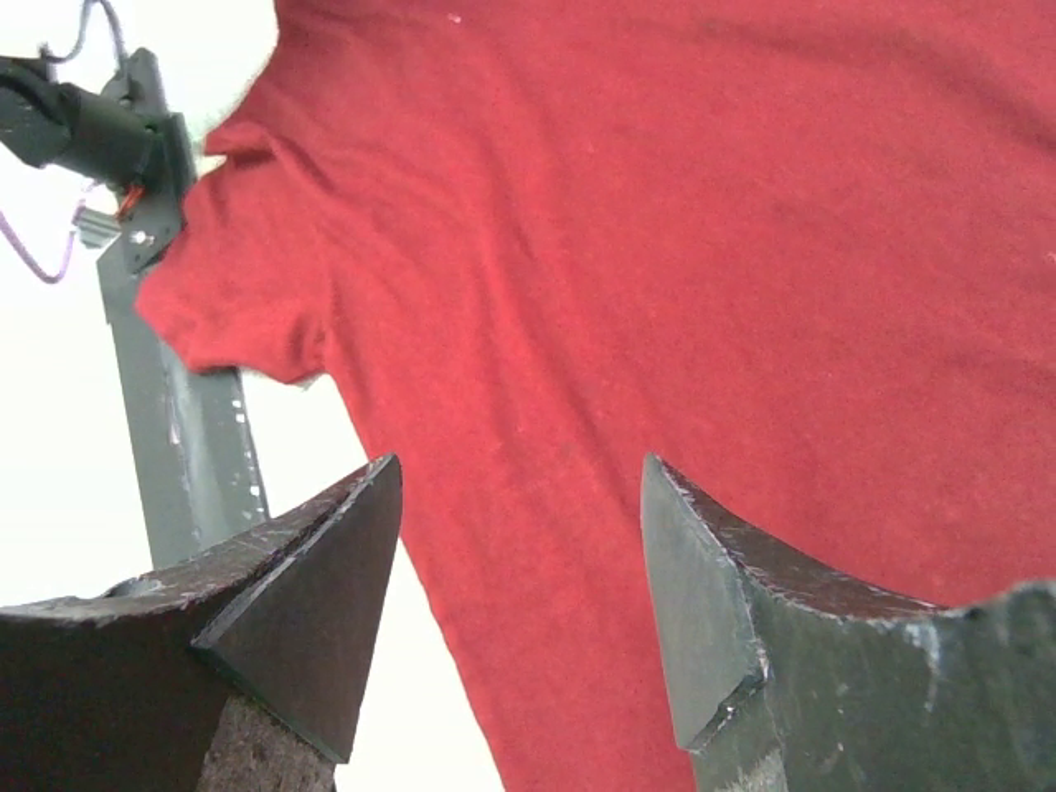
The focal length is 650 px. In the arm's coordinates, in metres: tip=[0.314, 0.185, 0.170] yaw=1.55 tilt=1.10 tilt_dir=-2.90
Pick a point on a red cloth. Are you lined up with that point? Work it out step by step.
Red cloth: at (731, 238)
Spot straight below the gripper: (698, 484)
Error right in the image ≈ 0.020 m
Error up in the image ≈ 0.110 m
Image right, in the arm's axes = (cos(yaw), sin(yaw)) = (cos(1.55), sin(1.55)) = (0.021, 1.000)
Image up, in the arm's axes = (-sin(yaw), cos(yaw)) = (-1.000, 0.021)
Move = error right × image right + error up × image up = 0.020 × (0.021, 1.000) + 0.110 × (-1.000, 0.021) = (-0.110, 0.022) m
Target = tip + move = (0.314, 0.185) + (-0.110, 0.022) = (0.204, 0.207) m
Distance to move = √((-0.110)² + 0.022²) = 0.112 m
Lined up (within 0.02 m)? 0.112 ≥ 0.02, so no
